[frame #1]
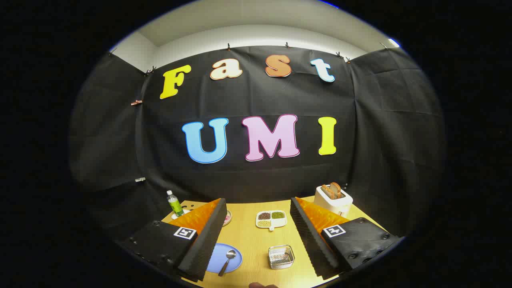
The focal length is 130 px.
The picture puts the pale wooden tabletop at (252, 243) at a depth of 16.1 in.
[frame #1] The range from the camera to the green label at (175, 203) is 22.1 in.
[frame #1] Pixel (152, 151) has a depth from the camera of 30.0 in.
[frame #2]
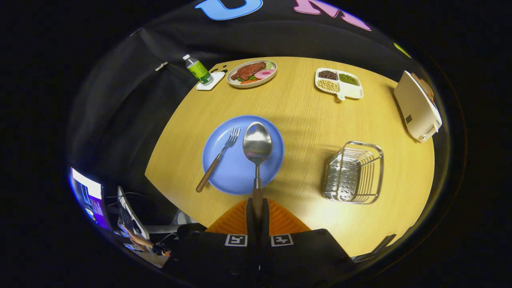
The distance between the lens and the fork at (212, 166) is 11.5 in.
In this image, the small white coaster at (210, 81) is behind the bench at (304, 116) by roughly 7.2 in.
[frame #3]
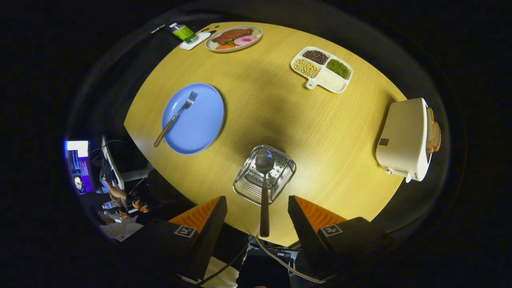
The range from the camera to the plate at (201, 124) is 12.1 in.
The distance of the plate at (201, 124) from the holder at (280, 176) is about 9.5 in.
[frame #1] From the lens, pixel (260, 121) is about 30.0 in away.
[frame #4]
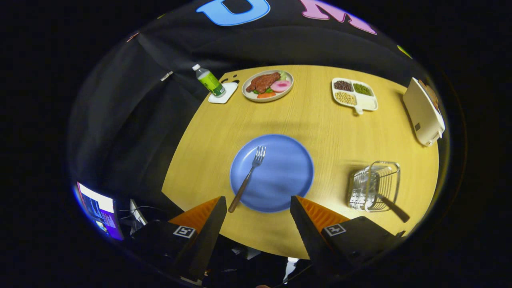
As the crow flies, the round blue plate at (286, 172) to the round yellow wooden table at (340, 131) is 7.4 in.
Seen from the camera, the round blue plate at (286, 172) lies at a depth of 11.9 in.
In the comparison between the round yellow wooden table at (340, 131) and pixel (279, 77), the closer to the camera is the round yellow wooden table at (340, 131).
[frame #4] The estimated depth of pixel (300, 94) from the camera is 15.3 in.
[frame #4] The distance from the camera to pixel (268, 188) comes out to 11.8 in.
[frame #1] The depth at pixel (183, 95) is 28.3 in.
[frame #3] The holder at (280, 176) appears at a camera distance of 11.1 in.
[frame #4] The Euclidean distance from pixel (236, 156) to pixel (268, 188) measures 4.8 in.
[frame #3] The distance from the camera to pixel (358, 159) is 10.8 in.
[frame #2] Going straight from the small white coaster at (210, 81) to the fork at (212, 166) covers 17.9 in.
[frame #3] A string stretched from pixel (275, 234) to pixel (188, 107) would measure 19.3 in.
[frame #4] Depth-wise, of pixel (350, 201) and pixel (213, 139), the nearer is pixel (350, 201).
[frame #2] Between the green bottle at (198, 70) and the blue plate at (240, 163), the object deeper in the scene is the green bottle.
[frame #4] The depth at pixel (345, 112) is 12.1 in.
